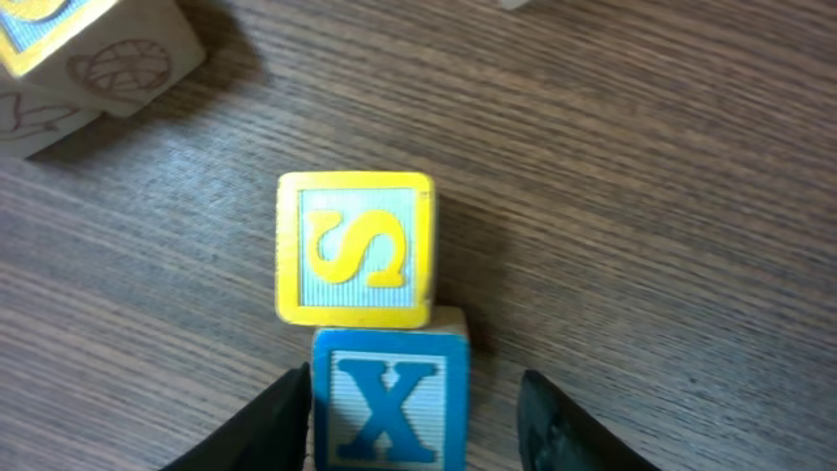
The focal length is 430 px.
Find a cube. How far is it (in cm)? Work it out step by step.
Location: (390, 373)
Edges: (313, 389), (467, 389)
Apparent size = 467 - 313 = 154 px
True size ≈ 2.9 cm
Distance = focal length · true size / apparent size = 430 · 2.9 / 154 = 8.1 cm
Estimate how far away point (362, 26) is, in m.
0.11
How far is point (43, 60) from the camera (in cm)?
8.5
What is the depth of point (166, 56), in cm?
10.4
